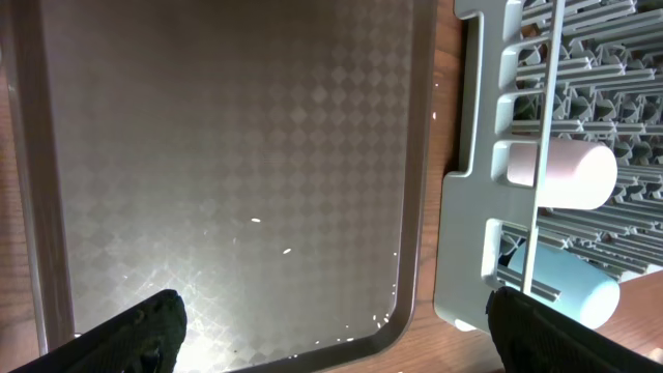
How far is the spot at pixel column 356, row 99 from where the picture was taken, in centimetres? I'd say 29.4 centimetres.
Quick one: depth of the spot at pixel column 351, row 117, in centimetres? Estimated at 29.5 centimetres.
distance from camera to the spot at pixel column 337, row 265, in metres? Somewhere near 0.312 metres.
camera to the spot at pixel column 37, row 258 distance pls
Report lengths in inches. Somewhere near 8.4 inches.
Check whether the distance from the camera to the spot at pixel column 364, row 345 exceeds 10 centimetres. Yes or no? Yes.
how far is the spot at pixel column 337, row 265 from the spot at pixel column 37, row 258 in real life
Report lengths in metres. I'd say 0.218 metres.
